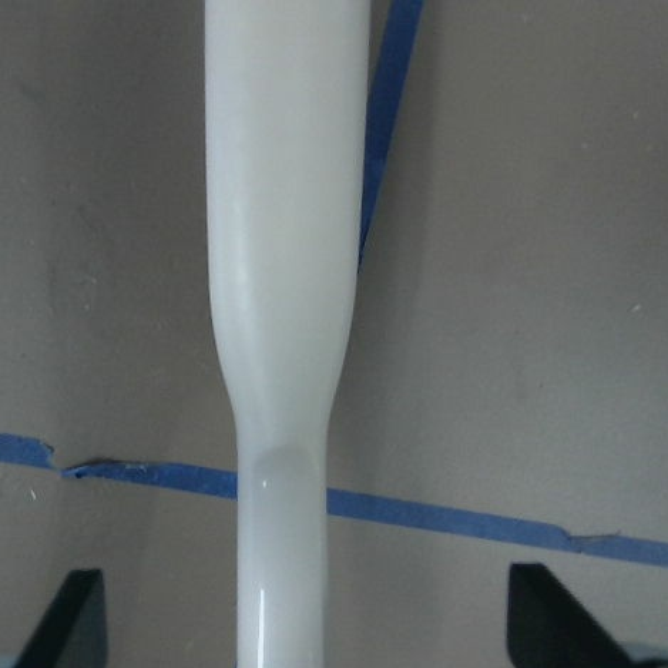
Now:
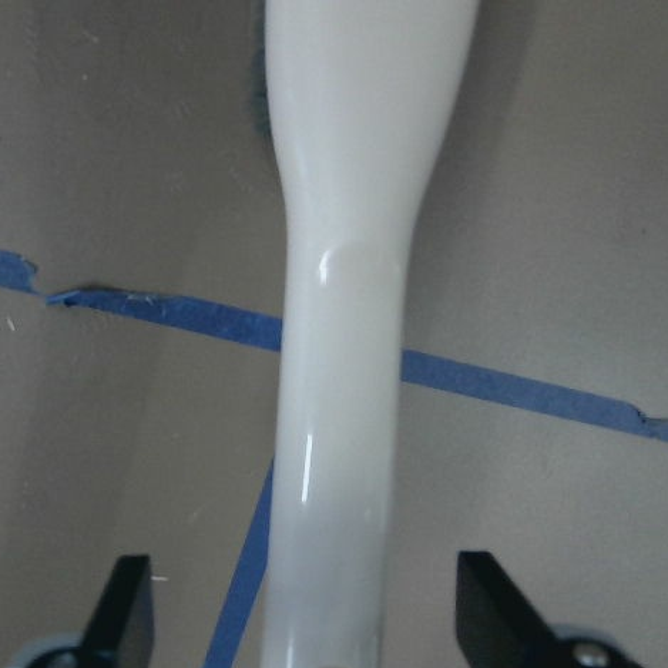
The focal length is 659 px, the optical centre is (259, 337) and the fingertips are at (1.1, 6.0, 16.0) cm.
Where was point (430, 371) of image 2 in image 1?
[379, 509]
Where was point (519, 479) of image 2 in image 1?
[467, 595]
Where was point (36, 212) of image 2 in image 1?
[52, 407]
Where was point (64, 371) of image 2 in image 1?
[77, 529]
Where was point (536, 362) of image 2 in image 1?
[468, 496]
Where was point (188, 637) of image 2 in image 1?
out of view
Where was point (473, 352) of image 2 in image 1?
[414, 491]
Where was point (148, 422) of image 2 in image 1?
[147, 566]
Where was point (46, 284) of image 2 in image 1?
[61, 461]
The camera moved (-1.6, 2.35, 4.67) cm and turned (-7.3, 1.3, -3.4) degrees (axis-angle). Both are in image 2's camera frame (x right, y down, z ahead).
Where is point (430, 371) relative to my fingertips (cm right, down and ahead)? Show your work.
In image 1: (379, 509)
Lens distortion: small
With the camera's turn undone = (379, 509) rotated by (7.3, -1.3, 3.4) degrees = (353, 427)
Parallax in x = 353 - 430 = -77 px
Pixels from centre = 353 - 259 = 94 px
Depth = (focal length · move right - pixels from centre · move ahead) / parallax = (659 · (-1.6) - 94 · 4.67) / (-77) = (-1054.4 - 438.98) / (-77) = -1493.38 / (-77) = 19.4 cm
Right of the camera = (x - centre x) · depth / focal length = (430 - 259) · 19.4 / 659 = 5.0 cm
Down from the camera = (y - centre y) · depth / focal length = (371 - 337) · 19.4 / 659 = 1.0 cm
From the fingertips = (right, down, depth) - fingertips = (5.0, 1.0, 19.4) - (1.1, 6.0, 16.0) = (3.9, -5.0, 3.4) cm
Would the fingertips close on that exact spot? no
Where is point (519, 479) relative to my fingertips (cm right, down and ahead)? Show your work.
In image 1: (467, 595)
Lens distortion: small
With the camera's turn undone = (467, 595) rotated by (7.3, -1.3, 3.4) degrees = (430, 512)
Parallax in x = 430 - 519 = -89 px
Pixels from centre = 430 - 259 = 171 px
Depth = (focal length · move right - pixels from centre · move ahead) / parallax = (659 · (-1.6) - 171 · 4.67) / (-89) = (-1054.4 - 798.57) / (-89) = -1852.97 / (-89) = 20.8 cm
Right of the camera = (x - centre x) · depth / focal length = (519 - 259) · 20.8 / 659 = 8.2 cm
Down from the camera = (y - centre y) · depth / focal length = (479 - 337) · 20.8 / 659 = 4.5 cm
From the fingertips = (right, down, depth) - fingertips = (8.2, 4.5, 20.8) - (1.1, 6.0, 16.0) = (7.1, -1.5, 4.8) cm
Would the fingertips close on that exact spot? no
